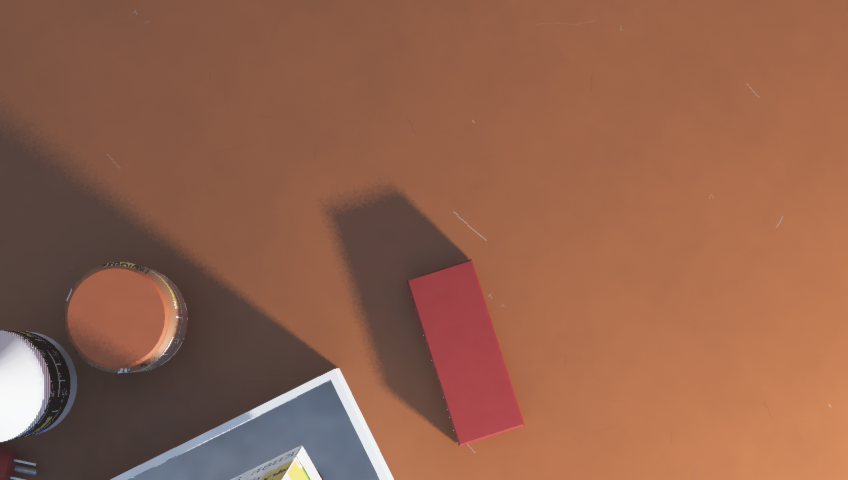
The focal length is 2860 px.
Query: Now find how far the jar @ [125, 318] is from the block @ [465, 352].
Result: 0.26 m
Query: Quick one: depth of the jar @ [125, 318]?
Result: 1.95 m
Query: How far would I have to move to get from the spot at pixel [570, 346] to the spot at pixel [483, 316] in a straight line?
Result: 0.07 m
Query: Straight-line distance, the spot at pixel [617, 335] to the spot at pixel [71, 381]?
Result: 0.40 m
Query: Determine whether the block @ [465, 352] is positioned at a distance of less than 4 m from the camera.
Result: yes
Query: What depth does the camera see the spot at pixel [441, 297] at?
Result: 2.06 m
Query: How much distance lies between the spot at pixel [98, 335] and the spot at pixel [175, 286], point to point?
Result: 0.13 m
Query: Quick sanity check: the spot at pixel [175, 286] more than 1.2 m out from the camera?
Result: yes
